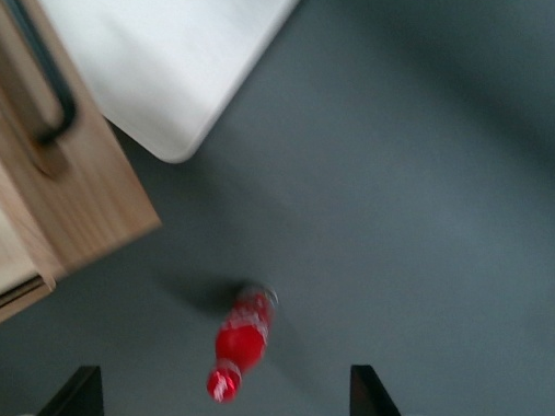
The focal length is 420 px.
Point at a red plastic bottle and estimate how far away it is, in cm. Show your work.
Pixel: (241, 338)
Edges: (217, 337), (263, 351)
Apparent size = √((263 - 217)² + (351 - 337)²) = 48 px
Physical size ≈ 5.0 cm
Distance from the camera = focal length × physical size / apparent size = 420 × 5.0 / 48 = 43.8 cm
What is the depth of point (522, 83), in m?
0.427
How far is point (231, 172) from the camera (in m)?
0.509
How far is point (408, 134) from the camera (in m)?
0.460
